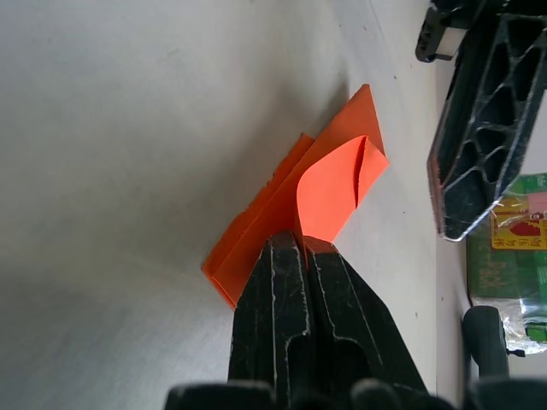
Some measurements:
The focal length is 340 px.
what is distance of the spot at pixel 360,237 to the camera It's 162mm away.
What's the distance to the spot at pixel 527,261 from the camera position? 416mm.
What's the depth of the spot at pixel 110,113 in this frame? I'd estimate 77mm.
The spot at pixel 190,59 is how far from the camera? Depth: 95mm.
distance camera the spot at pixel 35,228 Depth: 64mm.
